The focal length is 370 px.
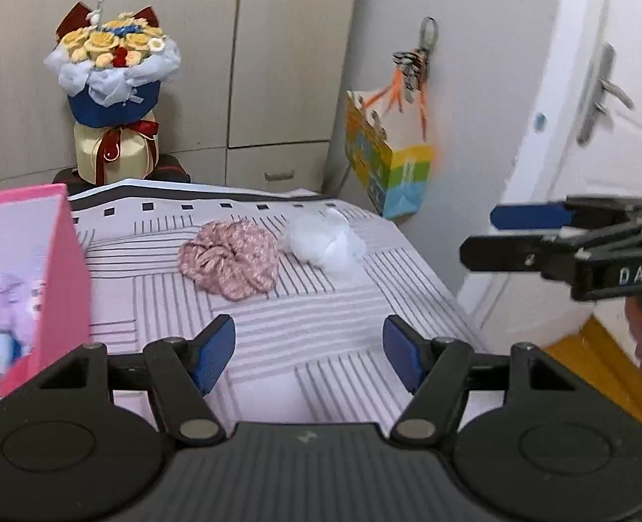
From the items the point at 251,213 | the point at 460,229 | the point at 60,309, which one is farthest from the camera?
the point at 460,229

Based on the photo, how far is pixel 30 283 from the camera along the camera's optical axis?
0.769 feet

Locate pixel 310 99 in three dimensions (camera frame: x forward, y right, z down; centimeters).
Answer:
(102.8, -3.0, -47.9)

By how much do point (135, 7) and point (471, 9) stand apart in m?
0.753

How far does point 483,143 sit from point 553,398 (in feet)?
2.239

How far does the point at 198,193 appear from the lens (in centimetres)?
50.8

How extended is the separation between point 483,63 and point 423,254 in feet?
1.496

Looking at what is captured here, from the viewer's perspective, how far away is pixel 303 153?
3.753 feet

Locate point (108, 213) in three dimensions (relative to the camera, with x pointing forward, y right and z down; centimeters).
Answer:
(41.9, -27.4, -5.9)

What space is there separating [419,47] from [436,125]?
197mm

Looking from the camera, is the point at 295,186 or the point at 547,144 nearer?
the point at 547,144

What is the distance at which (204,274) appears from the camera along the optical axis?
1.082 feet

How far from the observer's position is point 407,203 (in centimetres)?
82.3

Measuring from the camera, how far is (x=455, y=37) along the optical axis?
638 millimetres

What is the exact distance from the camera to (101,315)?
297 millimetres

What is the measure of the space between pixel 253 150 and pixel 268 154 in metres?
0.053

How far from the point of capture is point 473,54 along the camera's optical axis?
23.87 inches

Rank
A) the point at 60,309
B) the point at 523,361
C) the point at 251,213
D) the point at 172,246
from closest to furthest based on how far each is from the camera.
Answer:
the point at 523,361 < the point at 60,309 < the point at 172,246 < the point at 251,213

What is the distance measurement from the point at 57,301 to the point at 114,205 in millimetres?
283

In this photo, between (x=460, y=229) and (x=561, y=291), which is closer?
(x=460, y=229)

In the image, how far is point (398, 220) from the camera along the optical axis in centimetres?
93.8

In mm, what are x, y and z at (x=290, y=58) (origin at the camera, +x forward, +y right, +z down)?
(915, -81, -562)

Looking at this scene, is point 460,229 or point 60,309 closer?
point 60,309
